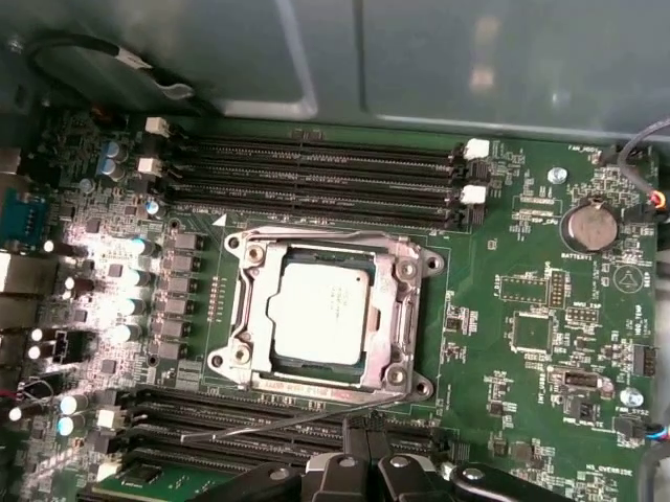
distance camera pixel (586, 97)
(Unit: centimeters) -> 15.8
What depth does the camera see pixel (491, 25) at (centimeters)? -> 12.6
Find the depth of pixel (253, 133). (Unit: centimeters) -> 20.6
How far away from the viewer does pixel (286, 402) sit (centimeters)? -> 18.7
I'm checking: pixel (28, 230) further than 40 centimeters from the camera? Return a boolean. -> False
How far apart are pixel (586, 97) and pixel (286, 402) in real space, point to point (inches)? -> 6.9
